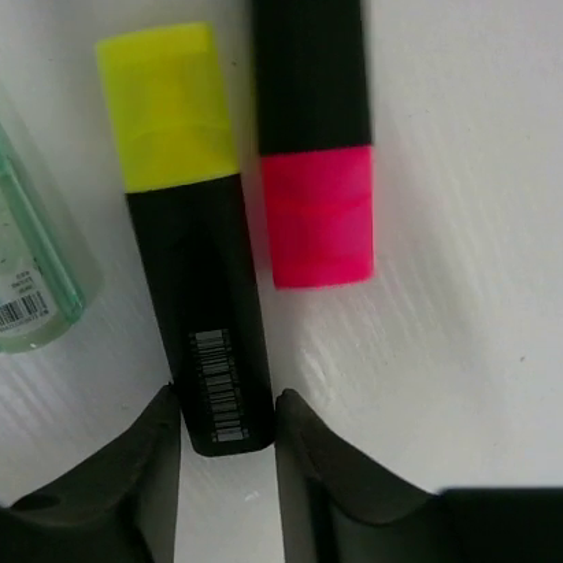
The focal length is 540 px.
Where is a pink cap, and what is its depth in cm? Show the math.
Pixel: (314, 167)
Endpoints: (315, 150), (328, 287)
Span in pixels = √((328 − 315)² + (287 − 150)²) = 138 px
Real span ≈ 3.2 cm
Distance from the camera = focal length × real span / span in pixels = 540 × 3.2 / 138 = 12.5 cm
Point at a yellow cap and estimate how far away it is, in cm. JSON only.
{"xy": [171, 111], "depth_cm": 11.2}
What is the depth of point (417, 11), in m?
0.125
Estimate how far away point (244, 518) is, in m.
0.164
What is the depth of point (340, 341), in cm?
14.9
